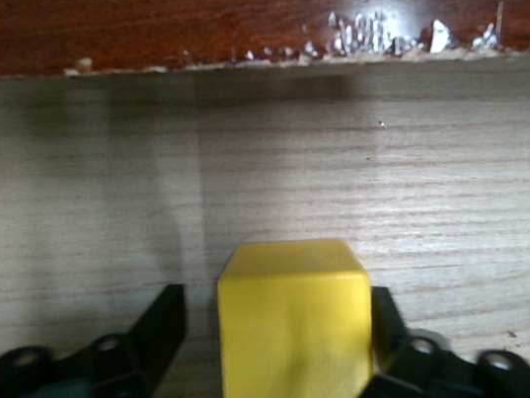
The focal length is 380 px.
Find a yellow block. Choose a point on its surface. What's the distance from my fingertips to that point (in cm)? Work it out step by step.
Where the fingertips would meet: pixel (281, 301), depth ≈ 16.4 cm
Yellow block: pixel (294, 298), depth ≈ 12.2 cm
Forward = object depth - fingertip depth = 12.2 - 16.4 = -4.2 cm
Right of the fingertips ≈ 0.7 cm
Down from the fingertips ≈ -1.6 cm
Total distance = sqrt(forward^2 + right^2 + down^2) = sqrt((-4.2)^2 + 0.7^2 + (-1.6)^2) = 4.5 cm
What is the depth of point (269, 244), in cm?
16.4
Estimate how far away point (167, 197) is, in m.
0.167
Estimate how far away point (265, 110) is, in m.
0.168
